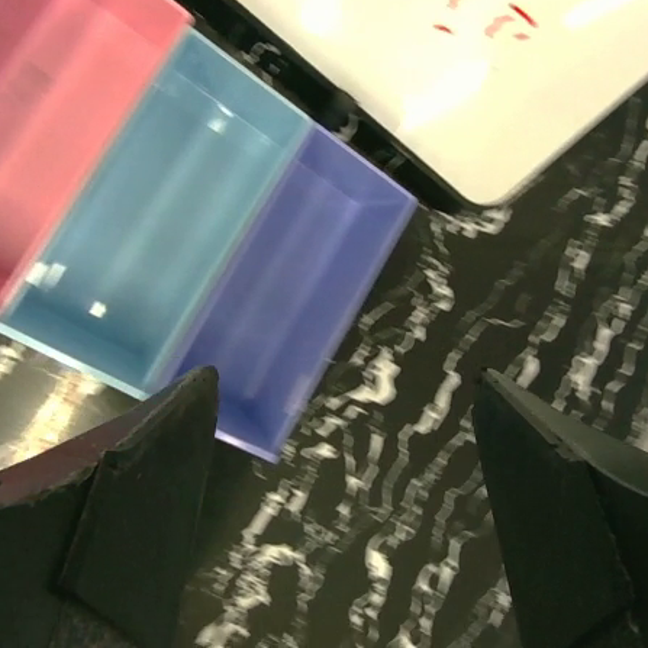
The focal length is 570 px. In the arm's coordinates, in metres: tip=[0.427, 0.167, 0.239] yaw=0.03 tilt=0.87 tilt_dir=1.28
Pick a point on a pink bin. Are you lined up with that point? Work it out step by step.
Pink bin: at (2, 129)
Going straight down, the gripper lands at: (223, 317)
Offset right in the image ≈ -0.117 m
Offset up in the image ≈ 0.108 m
Image right, in the arm's axes = (cos(yaw), sin(yaw)) = (cos(0.03), sin(0.03)) = (1.000, 0.030)
Image up, in the arm's axes = (-sin(yaw), cos(yaw)) = (-0.030, 1.000)
Move = offset right × image right + offset up × image up = -0.117 × (1.000, 0.030) + 0.108 × (-0.030, 1.000) = (-0.120, 0.104) m
Target = tip + move = (0.427, 0.167) + (-0.120, 0.104) = (0.307, 0.271) m
Length of the move = √((-0.120)² + 0.104²) = 0.159 m
Lined up (within 0.02 m)? 0.159 ≥ 0.02, so no
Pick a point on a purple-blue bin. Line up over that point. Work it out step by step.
Purple-blue bin: at (273, 322)
Going straight down, the gripper lands at: (223, 317)
Offset right in the image ≈ 0.032 m
Offset up in the image ≈ -0.004 m
Image right, in the arm's axes = (cos(yaw), sin(yaw)) = (cos(0.03), sin(0.03)) = (1.000, 0.030)
Image up, in the arm's axes = (-sin(yaw), cos(yaw)) = (-0.030, 1.000)
Move = offset right × image right + offset up × image up = 0.032 × (1.000, 0.030) + (-0.004) × (-0.030, 1.000) = (0.032, -0.003) m
Target = tip + move = (0.427, 0.167) + (0.032, -0.003) = (0.459, 0.164) m
Length of the move = √(0.032² + (-0.003)²) = 0.032 m
Already lined up (within 0.02 m)? 0.032 ≥ 0.02, so no
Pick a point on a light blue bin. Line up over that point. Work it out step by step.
Light blue bin: at (134, 260)
Going straight down, the gripper lands at: (223, 317)
Offset right in the image ≈ -0.052 m
Offset up in the image ≈ 0.037 m
Image right, in the arm's axes = (cos(yaw), sin(yaw)) = (cos(0.03), sin(0.03)) = (1.000, 0.030)
Image up, in the arm's axes = (-sin(yaw), cos(yaw)) = (-0.030, 1.000)
Move = offset right × image right + offset up × image up = -0.052 × (1.000, 0.030) + 0.037 × (-0.030, 1.000) = (-0.053, 0.035) m
Target = tip + move = (0.427, 0.167) + (-0.053, 0.035) = (0.374, 0.202) m
Length of the move = √((-0.053)² + 0.035²) = 0.064 m
Already lined up (within 0.02 m)? 0.064 ≥ 0.02, so no
